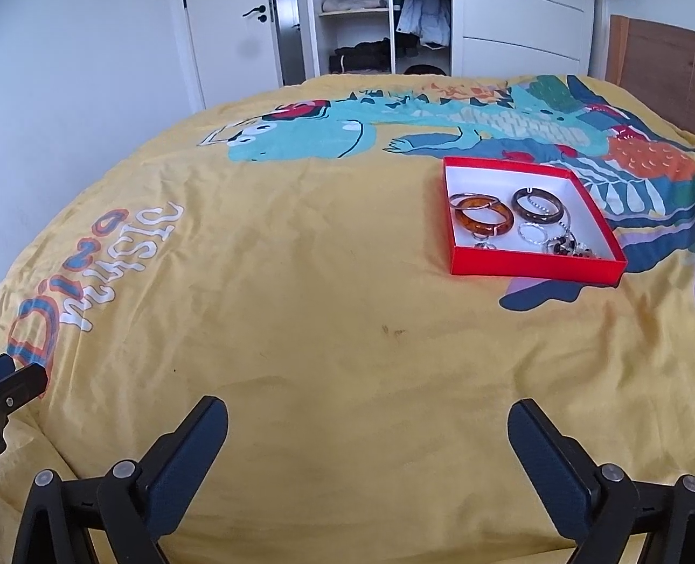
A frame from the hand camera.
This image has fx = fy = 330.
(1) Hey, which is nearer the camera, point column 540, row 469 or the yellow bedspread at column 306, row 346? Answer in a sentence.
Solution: Out of point column 540, row 469 and the yellow bedspread at column 306, row 346, closest to the camera is point column 540, row 469.
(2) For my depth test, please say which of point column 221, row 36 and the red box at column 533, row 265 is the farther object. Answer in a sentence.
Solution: In terms of distance to the camera, between point column 221, row 36 and the red box at column 533, row 265 the larger belongs to point column 221, row 36.
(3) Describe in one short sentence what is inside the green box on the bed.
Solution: The box is red, not green, and it holds bracelets and other jewellery.
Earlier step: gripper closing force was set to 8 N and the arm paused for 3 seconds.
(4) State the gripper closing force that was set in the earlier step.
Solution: 8 N
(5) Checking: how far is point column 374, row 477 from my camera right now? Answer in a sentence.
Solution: From the lens, point column 374, row 477 is about 190 mm away.
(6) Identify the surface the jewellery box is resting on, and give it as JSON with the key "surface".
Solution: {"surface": "bed"}
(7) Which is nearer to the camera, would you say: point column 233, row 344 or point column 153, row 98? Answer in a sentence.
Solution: Between point column 233, row 344 and point column 153, row 98, the one more in the foreground is point column 233, row 344.
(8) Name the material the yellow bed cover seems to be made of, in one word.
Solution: Fabric
